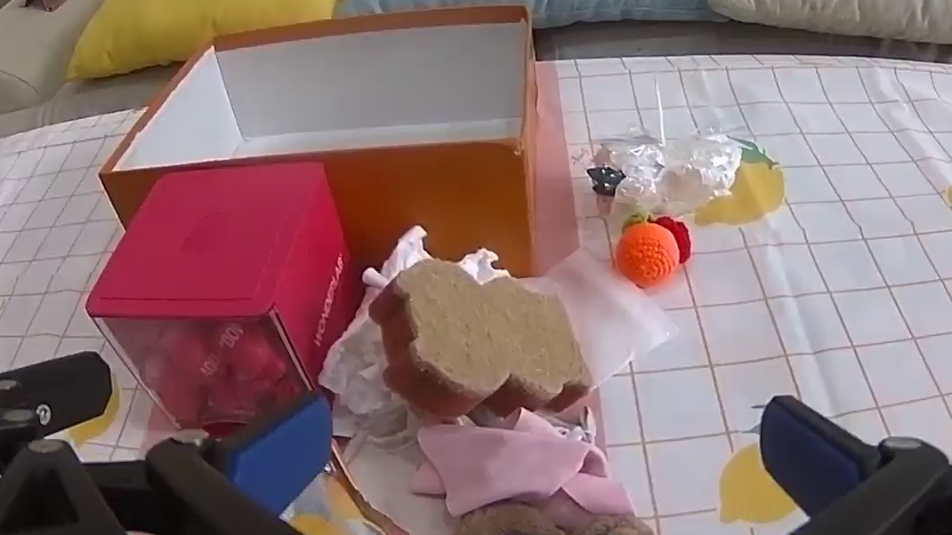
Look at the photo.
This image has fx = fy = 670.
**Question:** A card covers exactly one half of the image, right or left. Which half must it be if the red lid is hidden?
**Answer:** Left.

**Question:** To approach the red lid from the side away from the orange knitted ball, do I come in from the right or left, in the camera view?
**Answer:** Left.

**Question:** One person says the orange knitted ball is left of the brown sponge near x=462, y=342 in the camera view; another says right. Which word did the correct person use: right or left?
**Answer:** Right.

